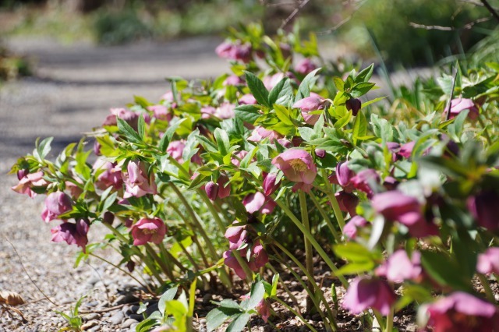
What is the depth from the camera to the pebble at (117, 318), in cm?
164.2
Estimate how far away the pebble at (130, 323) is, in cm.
162.0
